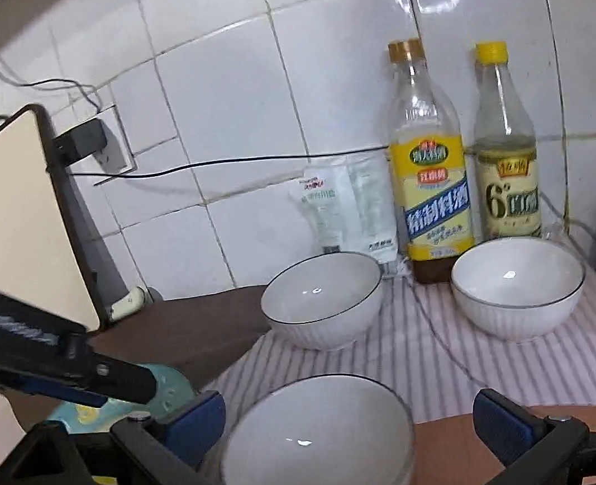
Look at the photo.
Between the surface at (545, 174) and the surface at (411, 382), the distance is 12 in.
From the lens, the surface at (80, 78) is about 19 in away.
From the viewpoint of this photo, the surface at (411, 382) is 13 in away.
